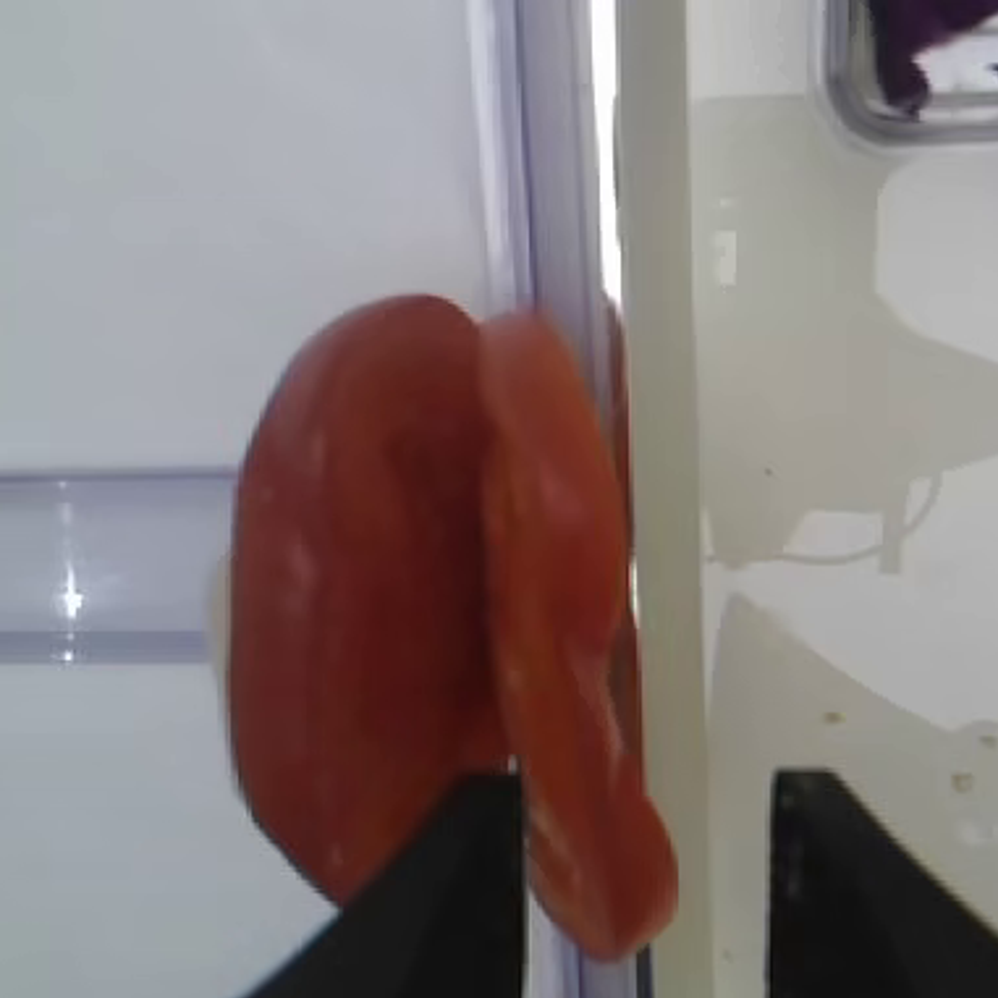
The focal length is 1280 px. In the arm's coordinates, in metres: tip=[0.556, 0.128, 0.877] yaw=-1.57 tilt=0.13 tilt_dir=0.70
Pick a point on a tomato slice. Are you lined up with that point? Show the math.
Tomato slice: at (559, 548)
Where the gripper would land: (688, 580)
Error right in the image ≈ -0.013 m
Error up in the image ≈ 0.022 m
Image right, in the arm's axes = (cos(yaw), sin(yaw)) = (cos(-1.57), sin(-1.57)) = (0.001, -1.000)
Image up, in the arm's axes = (-sin(yaw), cos(yaw)) = (1.000, 0.001)
Move = error right * image right + error up * image up = -0.013 * (0.001, -1.000) + 0.022 * (1.000, 0.001) = (0.022, 0.013) m
New position = tip + move = (0.556, 0.128) + (0.022, 0.013) = (0.578, 0.141) m
Distance to move = sqrt(0.022^2 + 0.013^2) = 0.026 m
Lined up (within 0.02 m)? 0.026 >= 0.02, so no
